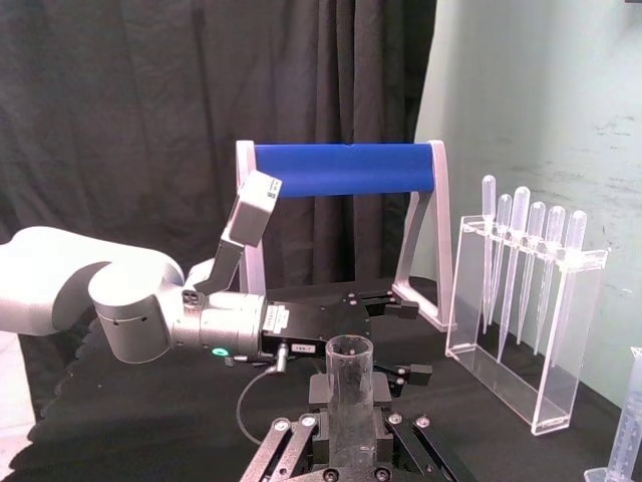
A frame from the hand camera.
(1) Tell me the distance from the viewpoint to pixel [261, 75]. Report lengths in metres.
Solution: Approximately 1.029 metres.
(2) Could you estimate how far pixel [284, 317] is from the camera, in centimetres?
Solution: Approximately 35.0 centimetres.
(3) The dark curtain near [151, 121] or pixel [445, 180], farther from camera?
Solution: The dark curtain near [151, 121].
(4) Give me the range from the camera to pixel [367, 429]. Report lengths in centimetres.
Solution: Approximately 14.3 centimetres.
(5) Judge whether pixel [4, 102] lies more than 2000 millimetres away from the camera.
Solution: No.
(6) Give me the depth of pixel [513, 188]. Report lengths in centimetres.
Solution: Approximately 90.9 centimetres.
